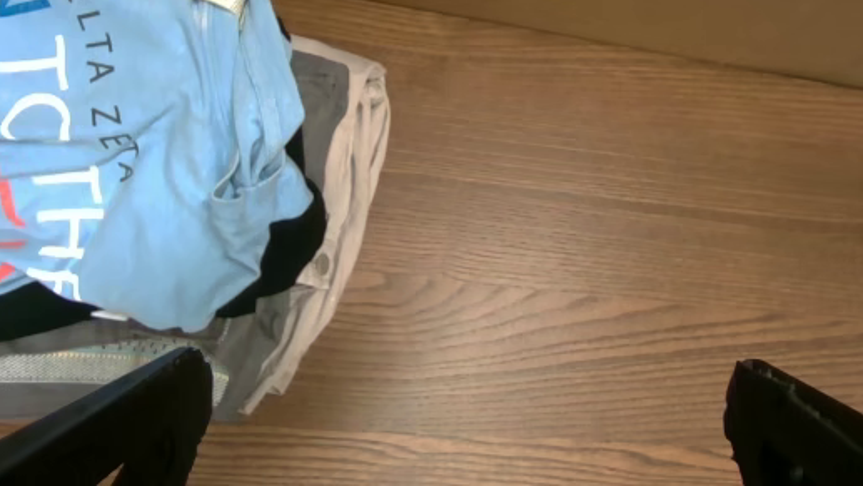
Determine whether the light blue T-shirt at column 119, row 134 is within 17 centimeters of the end-effector fingertips. Yes or no?
No
To center the gripper on the grey-beige garment at column 348, row 134, go left or right?
left
If we only count the gripper's forward direction, how far is the grey-beige garment at column 348, row 134 from the fingertips (cm)?
32.5
